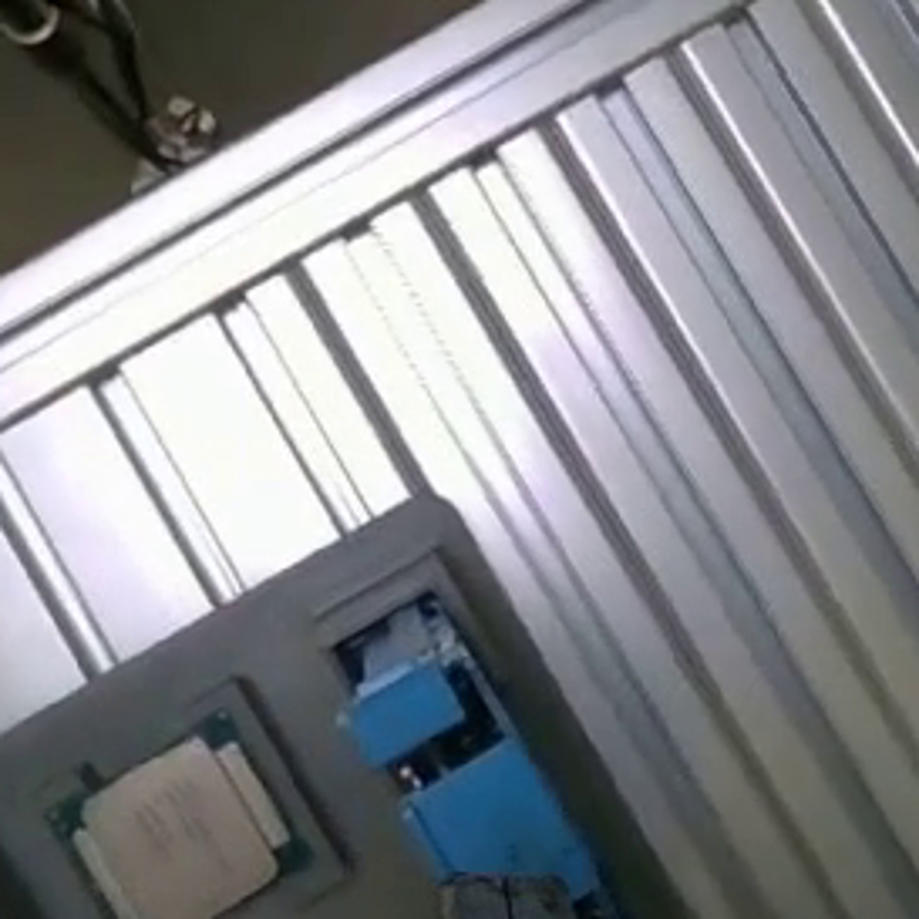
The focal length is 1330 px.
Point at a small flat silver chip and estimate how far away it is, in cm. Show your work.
Location: (176, 846)
Endpoints: (99, 887), (264, 790)
Size in pixels = sqrt((264 - 99)^2 + (887 - 790)^2) = 191 px
Real size: about 4.9 cm
Depth = focal length * real size / size in pixels = 1330 * 4.9 / 191 = 34.1 cm
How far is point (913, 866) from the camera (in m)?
0.350
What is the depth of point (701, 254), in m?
0.361
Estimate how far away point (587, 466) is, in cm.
35.6
